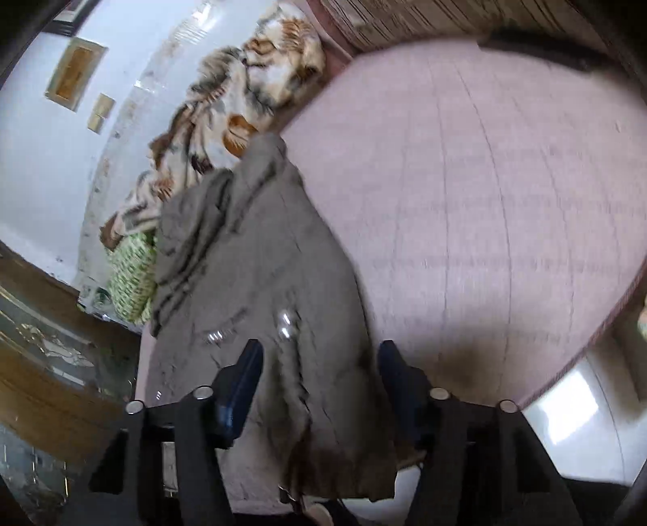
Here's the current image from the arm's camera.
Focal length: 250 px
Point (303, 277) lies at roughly 0.16 m from the camera.
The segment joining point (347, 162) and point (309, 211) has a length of 0.10 m.
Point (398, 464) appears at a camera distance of 0.09 m.
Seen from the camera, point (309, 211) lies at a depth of 0.19 m.
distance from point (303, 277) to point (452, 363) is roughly 0.10 m
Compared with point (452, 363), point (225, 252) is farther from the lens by 0.22 m.
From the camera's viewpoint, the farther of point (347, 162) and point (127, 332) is point (127, 332).
